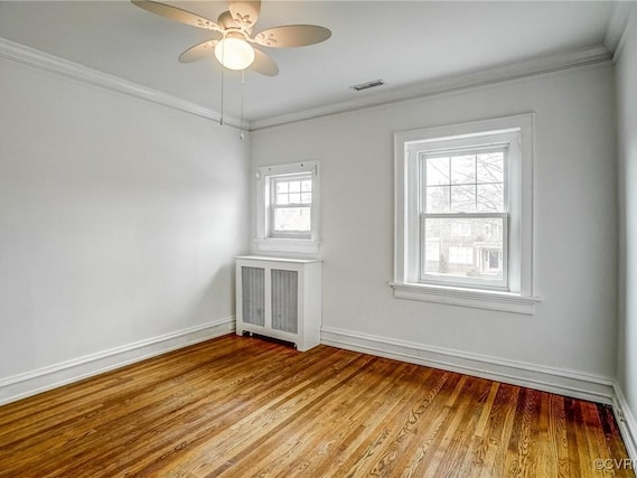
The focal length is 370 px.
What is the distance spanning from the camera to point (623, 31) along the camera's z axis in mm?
2437

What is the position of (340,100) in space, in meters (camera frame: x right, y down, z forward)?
(0.23, -1.46, 3.92)

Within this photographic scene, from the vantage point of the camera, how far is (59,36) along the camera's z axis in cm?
255

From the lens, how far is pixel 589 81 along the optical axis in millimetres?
2870

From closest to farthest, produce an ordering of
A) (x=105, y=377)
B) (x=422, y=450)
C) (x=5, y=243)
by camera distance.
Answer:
(x=422, y=450), (x=5, y=243), (x=105, y=377)

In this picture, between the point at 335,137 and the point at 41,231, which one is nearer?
the point at 41,231

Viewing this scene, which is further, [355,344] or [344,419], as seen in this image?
[355,344]

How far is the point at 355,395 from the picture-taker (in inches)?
116

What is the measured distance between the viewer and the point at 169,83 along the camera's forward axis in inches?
135

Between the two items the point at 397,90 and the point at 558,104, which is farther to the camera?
the point at 397,90

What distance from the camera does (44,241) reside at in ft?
9.47

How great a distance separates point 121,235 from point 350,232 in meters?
2.28

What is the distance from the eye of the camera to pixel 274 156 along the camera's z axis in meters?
4.60

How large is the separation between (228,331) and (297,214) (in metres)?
1.68

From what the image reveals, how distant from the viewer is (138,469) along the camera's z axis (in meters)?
1.98

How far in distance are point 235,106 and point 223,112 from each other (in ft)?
0.83

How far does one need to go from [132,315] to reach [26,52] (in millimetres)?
2314

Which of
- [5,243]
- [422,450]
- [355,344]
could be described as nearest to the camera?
[422,450]

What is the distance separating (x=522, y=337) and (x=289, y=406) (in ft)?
6.51

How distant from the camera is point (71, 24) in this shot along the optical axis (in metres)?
2.40

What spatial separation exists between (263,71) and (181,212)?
2.03 meters

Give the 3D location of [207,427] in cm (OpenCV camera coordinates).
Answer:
(-73, 124, 243)

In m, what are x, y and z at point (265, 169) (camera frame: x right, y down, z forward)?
(-0.66, -0.87, 4.67)
